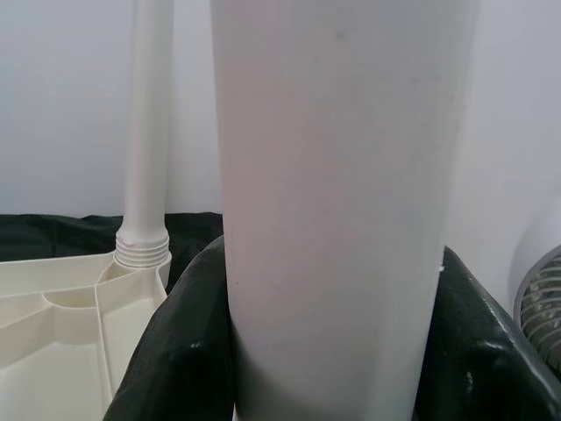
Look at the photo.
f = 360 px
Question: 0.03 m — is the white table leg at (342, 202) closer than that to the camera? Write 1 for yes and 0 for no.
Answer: 0

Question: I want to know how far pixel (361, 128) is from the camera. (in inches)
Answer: 2.1 in

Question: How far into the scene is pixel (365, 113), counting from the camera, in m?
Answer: 0.054 m

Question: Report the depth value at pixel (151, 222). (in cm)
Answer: 42.7 cm

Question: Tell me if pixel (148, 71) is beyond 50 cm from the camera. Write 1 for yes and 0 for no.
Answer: 0

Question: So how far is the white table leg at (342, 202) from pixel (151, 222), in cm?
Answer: 41.0 cm

